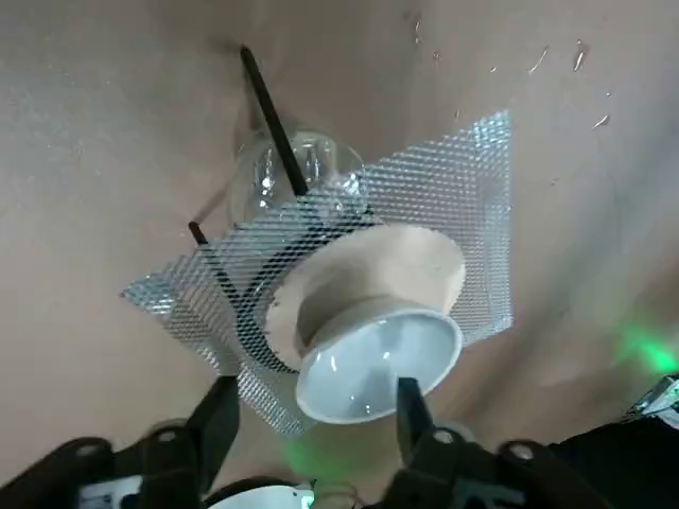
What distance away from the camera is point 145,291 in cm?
12.3

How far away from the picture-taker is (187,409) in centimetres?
38.1

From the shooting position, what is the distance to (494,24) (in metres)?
0.243

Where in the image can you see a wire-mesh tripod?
(467, 191)

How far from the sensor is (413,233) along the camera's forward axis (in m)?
0.146

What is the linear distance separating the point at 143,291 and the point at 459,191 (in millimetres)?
105

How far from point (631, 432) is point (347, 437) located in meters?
0.835

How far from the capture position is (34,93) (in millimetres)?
188

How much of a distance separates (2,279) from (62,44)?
0.144 meters

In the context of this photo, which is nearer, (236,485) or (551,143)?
(551,143)

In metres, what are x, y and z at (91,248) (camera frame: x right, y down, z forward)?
(-0.151, -0.007, 0.247)

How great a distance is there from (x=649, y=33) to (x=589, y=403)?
0.757 m

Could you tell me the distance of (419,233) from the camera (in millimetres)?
147

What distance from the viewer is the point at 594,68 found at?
0.947ft

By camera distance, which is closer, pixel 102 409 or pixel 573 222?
pixel 102 409

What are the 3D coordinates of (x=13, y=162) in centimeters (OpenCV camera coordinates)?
(-16.3, -4.9, 20.3)

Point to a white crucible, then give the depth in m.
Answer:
(371, 351), 0.152 m

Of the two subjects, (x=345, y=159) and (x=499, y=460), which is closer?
(x=499, y=460)

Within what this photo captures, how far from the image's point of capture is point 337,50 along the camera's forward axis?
0.222 m
